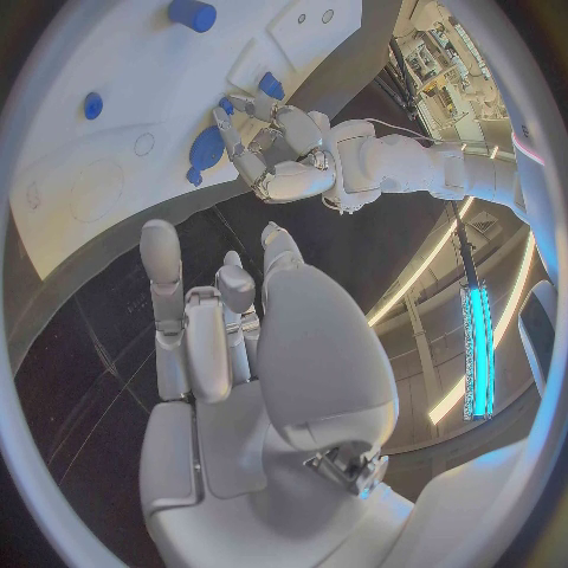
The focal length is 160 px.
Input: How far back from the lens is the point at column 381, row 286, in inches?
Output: 39.7
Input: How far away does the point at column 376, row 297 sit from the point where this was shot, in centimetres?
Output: 104.3
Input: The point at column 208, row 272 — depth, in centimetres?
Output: 79.1
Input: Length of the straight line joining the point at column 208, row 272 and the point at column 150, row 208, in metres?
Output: 0.629
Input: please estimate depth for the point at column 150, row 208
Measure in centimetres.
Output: 18.7
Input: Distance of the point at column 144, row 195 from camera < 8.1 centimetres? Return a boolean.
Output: false
